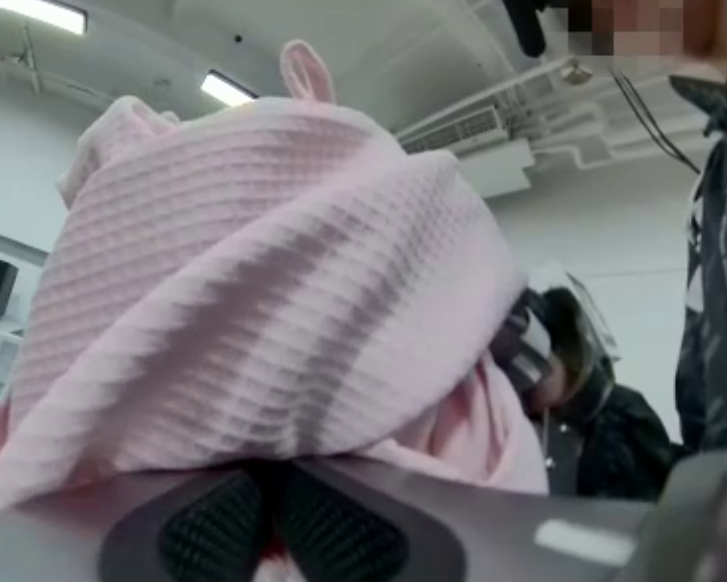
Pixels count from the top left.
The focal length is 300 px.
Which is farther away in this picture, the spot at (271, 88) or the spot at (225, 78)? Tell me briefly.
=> That's the spot at (271, 88).
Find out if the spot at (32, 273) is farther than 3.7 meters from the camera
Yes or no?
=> no
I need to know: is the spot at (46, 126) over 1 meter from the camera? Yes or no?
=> yes
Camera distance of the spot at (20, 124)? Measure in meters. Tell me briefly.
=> The spot at (20, 124) sits about 1.46 meters away.
